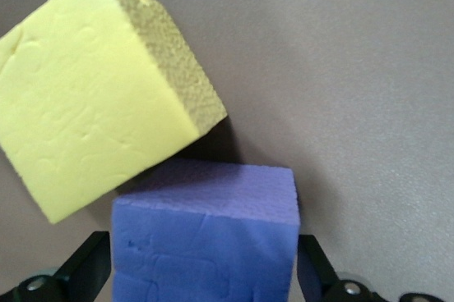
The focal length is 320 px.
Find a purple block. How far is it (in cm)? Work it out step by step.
Pixel: (206, 231)
Edges: (113, 241), (296, 241)
Size in the image = 296 − 113 = 183 px
Actual size ≈ 6.1 cm
Depth = focal length × actual size ÷ size in the image = 320 × 6.1 ÷ 183 = 10.7 cm
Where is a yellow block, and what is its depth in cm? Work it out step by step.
Pixel: (93, 90)
Edges: (37, 9), (143, 170)
Size in the image = √((143 − 37)² + (170 − 9)²) = 193 px
Actual size ≈ 5.7 cm
Depth = focal length × actual size ÷ size in the image = 320 × 5.7 ÷ 193 = 9.5 cm
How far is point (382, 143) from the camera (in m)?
0.14
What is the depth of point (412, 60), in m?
0.14
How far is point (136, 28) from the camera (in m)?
0.09
